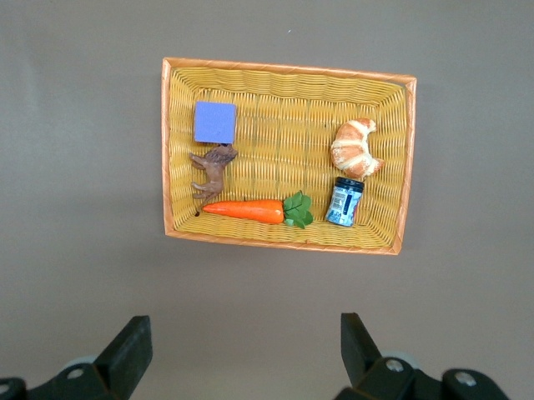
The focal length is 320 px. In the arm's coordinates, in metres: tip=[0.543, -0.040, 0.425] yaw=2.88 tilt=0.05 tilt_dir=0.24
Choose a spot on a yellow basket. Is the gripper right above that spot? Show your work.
Yellow basket: pixel (405, 167)
Where the gripper would land: (270, 203)
Gap right in the image ≈ 0.218 m
Gap up in the image ≈ 0.060 m
Image right, in the arm's axes = (cos(yaw), sin(yaw)) = (cos(2.88), sin(2.88)) = (-0.966, 0.259)
Image up, in the arm's axes = (-sin(yaw), cos(yaw)) = (-0.259, -0.966)
Move = gap right × image right + gap up × image up = 0.218 × (-0.966, 0.259) + 0.060 × (-0.259, -0.966) = (-0.226, -0.001) m
Goal = tip + move = (0.543, -0.040) + (-0.226, -0.001) = (0.317, -0.041) m
Distance to move = √((-0.226)² + (-0.001)²) = 0.226 m
Lined up (within 0.02 m)? 0.226 ≥ 0.02, so no
